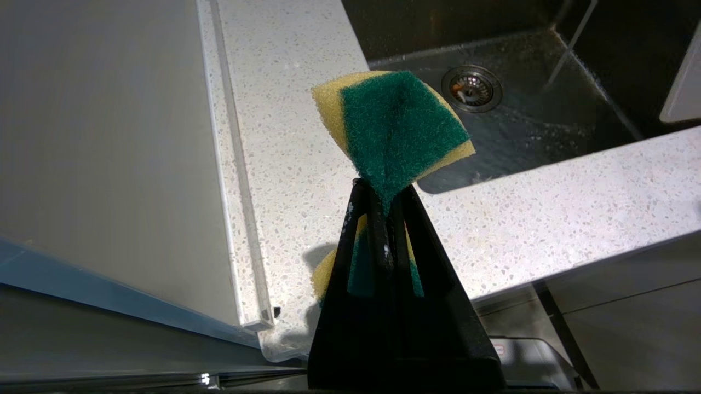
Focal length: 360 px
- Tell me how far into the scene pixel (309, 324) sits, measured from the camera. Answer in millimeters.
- 282 mm
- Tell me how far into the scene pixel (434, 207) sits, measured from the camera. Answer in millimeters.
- 325 mm
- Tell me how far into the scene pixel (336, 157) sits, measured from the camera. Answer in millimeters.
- 353 mm
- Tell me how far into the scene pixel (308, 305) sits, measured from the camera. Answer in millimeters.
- 290 mm
